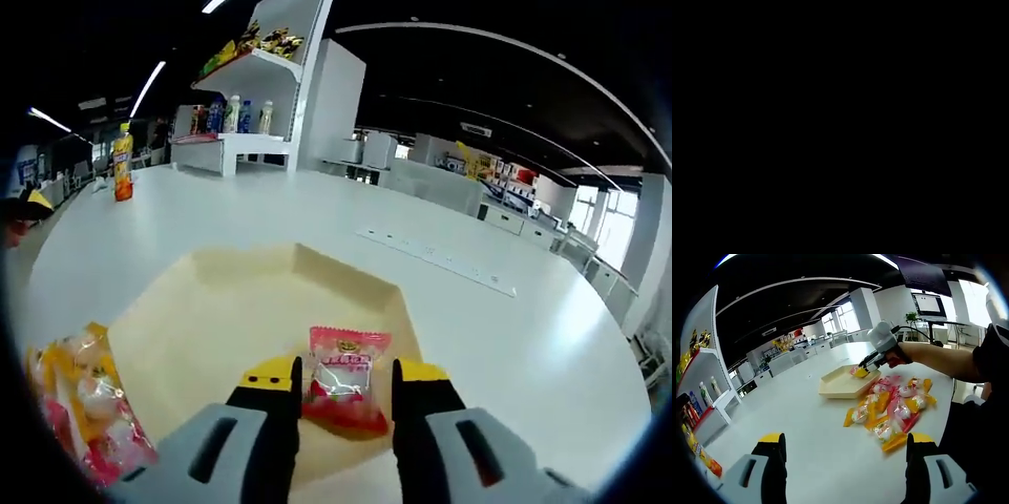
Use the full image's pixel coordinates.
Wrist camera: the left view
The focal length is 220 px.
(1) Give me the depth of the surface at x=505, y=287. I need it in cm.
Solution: 28.7 cm
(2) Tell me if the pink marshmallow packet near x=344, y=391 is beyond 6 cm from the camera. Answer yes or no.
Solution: yes
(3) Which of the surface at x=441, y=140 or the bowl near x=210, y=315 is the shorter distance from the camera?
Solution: the bowl near x=210, y=315
